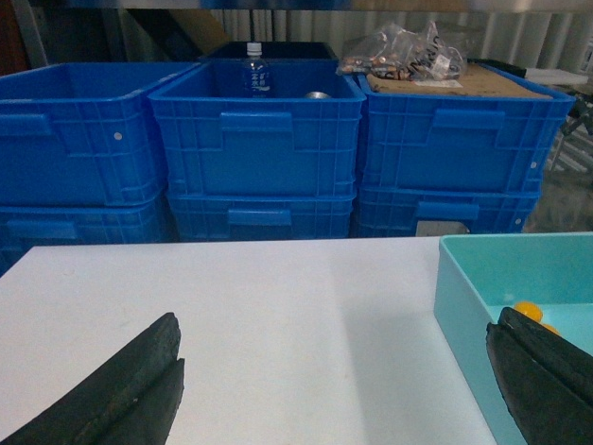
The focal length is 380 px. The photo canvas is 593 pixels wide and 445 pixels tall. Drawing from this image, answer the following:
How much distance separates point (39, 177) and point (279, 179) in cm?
35.0

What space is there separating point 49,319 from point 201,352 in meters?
0.197

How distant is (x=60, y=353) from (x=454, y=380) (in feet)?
1.331

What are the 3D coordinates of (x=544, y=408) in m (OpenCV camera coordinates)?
(0.054, 0.040, 0.080)

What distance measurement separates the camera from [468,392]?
35.3 cm

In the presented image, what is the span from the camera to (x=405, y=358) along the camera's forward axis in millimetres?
391

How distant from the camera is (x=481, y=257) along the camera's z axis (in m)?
0.425

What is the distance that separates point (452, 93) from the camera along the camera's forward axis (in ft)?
2.232

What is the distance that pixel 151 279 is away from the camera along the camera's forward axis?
0.514 metres

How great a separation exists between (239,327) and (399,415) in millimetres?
194

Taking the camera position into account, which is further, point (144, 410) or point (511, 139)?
point (511, 139)

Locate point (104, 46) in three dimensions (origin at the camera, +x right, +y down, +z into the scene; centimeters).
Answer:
(-54.3, -49.9, 110.4)

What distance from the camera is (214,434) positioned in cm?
32.3

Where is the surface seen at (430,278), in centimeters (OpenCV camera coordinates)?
(18.1, 7.6, 50.9)

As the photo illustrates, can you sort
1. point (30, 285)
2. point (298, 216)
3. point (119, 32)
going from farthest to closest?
point (119, 32), point (298, 216), point (30, 285)

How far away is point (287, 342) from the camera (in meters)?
0.414

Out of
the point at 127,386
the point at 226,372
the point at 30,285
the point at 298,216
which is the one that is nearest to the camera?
the point at 127,386

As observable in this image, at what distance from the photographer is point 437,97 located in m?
0.572

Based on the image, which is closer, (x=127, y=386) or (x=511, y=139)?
(x=127, y=386)

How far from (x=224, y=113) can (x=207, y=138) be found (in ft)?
0.169

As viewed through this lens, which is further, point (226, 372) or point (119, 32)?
point (119, 32)

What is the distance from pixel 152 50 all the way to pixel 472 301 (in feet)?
4.365

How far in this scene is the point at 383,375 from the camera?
0.373 m
